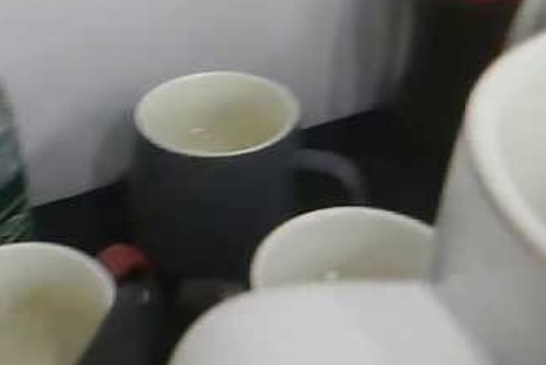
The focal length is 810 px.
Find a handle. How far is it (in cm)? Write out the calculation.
Position in the image: (332, 164)
Edges: (301, 150), (367, 192)
Apparent size = √((367 − 301)² + (192 − 150)²) = 78 px
Real size ≈ 3.5 cm
Depth = focal length × real size / apparent size = 810 × 3.5 / 78 = 36.3 cm
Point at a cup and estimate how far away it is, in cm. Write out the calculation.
Position in the image: (218, 154)
Edges: (135, 225), (300, 118)
Apparent size = √((300 − 135)² + (225 − 118)²) = 197 px
Real size ≈ 9.4 cm
Depth = focal length × real size / apparent size = 810 × 9.4 / 197 = 38.6 cm
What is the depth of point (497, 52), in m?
0.441
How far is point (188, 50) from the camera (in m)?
0.442
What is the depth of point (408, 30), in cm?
50.1
